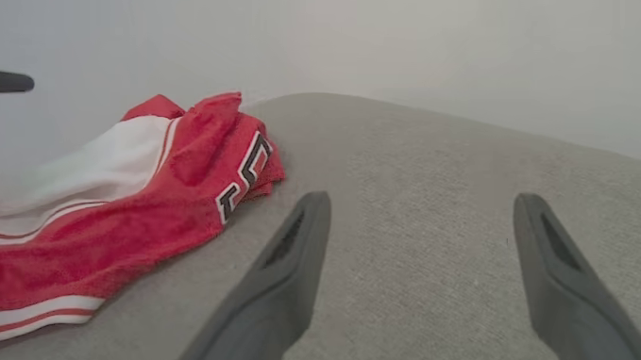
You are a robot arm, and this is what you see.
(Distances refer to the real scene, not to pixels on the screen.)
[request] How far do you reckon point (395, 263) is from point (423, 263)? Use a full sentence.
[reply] Point (395, 263) and point (423, 263) sit about 1.7 centimetres from each other.
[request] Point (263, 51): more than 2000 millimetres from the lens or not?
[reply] no
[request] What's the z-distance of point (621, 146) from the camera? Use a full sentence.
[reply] The estimated depth of point (621, 146) from the camera is 46.0 centimetres.
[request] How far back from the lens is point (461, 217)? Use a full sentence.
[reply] From the lens, point (461, 217) is about 28.2 centimetres away.
